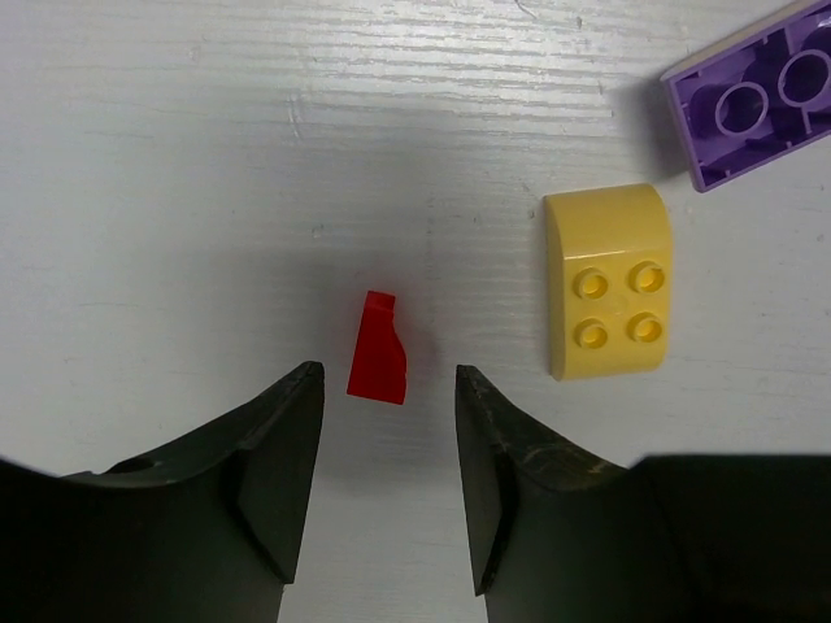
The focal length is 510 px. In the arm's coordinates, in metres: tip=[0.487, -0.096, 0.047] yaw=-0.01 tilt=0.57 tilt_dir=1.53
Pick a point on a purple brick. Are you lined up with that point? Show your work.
Purple brick: at (751, 96)
Going straight down, the gripper lands at: (388, 354)
Gap right in the picture ≈ 0.094 m
Gap up in the picture ≈ 0.076 m
Picture right, in the arm's axes = (cos(yaw), sin(yaw)) = (cos(-0.01), sin(-0.01)) = (1.000, -0.010)
Picture up, in the arm's axes = (-sin(yaw), cos(yaw)) = (0.010, 1.000)
Move = gap right × picture right + gap up × picture up = 0.094 × (1.000, -0.010) + 0.076 × (0.010, 1.000) = (0.095, 0.075) m
New position = tip + move = (0.487, -0.096) + (0.095, 0.075) = (0.582, -0.021) m
Distance to move = √(0.095² + 0.075²) = 0.121 m
Lined up (within 0.02 m)? 0.121 ≥ 0.02, so no
